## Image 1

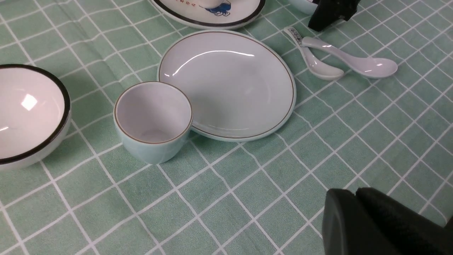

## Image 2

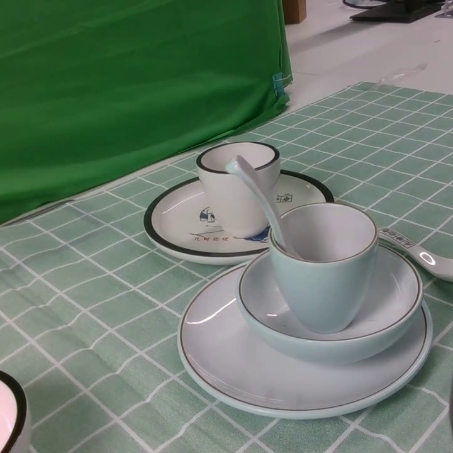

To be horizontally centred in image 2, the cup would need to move left.
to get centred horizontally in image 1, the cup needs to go right.
